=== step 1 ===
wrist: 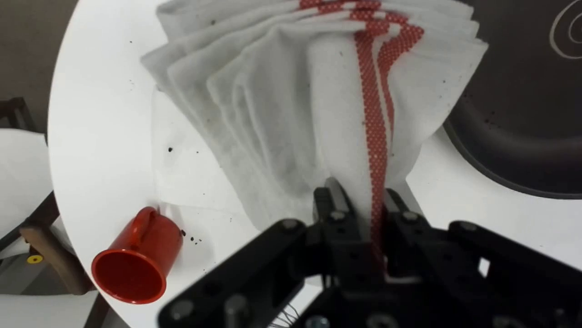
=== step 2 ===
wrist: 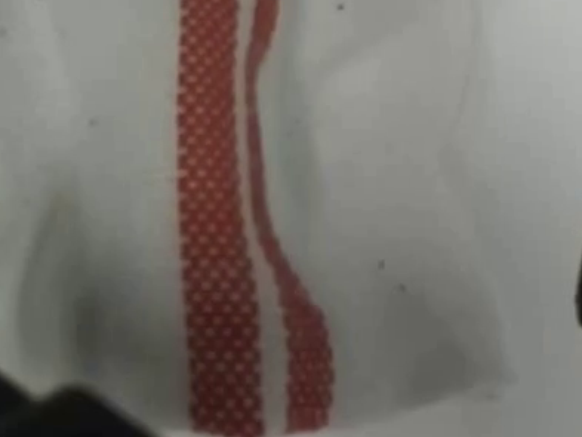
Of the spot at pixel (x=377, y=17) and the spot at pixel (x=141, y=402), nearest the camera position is the spot at pixel (x=141, y=402).
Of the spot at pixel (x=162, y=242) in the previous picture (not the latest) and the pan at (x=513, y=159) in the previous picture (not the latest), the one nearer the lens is the pan at (x=513, y=159) in the previous picture (not the latest).
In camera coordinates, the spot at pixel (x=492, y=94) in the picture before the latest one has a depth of 34.5 cm.
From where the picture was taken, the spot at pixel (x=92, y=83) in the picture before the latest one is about 37.4 cm away.
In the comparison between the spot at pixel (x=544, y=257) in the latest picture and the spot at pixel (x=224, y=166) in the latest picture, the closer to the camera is the spot at pixel (x=224, y=166) in the latest picture.
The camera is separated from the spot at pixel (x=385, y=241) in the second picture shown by 25.6 cm.
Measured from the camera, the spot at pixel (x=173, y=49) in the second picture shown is 21.5 cm away.
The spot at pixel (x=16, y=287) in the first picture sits 89.0 cm from the camera.
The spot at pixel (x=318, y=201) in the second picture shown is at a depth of 24.7 cm.
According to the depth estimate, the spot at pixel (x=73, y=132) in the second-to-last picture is 40.5 cm from the camera.
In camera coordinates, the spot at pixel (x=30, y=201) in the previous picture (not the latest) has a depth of 85.0 cm.
